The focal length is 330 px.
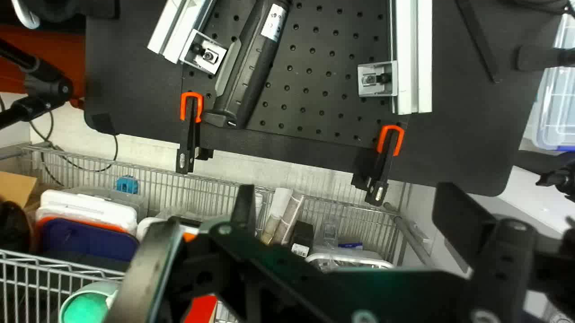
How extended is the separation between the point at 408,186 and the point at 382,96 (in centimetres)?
78.3

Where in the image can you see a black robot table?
(306, 81)

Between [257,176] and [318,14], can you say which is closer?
[318,14]

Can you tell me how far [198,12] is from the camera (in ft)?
1.288

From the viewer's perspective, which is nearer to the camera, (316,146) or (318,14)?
(318,14)

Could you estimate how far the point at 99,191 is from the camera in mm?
1206

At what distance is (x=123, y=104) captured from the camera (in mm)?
455

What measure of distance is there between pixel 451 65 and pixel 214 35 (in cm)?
30.3

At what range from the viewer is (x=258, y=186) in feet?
3.846

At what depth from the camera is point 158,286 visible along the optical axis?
3.41 inches

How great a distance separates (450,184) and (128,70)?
1.414 feet

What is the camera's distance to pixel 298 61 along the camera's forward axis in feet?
1.380

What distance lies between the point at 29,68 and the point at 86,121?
0.107 metres

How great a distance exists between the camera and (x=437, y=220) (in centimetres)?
15.8

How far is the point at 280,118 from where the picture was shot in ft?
1.440

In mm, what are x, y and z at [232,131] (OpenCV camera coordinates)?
(-76, -42, 455)

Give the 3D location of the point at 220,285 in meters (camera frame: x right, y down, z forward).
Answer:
(-0.023, 0.043, 0.116)

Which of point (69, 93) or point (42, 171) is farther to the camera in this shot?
point (42, 171)
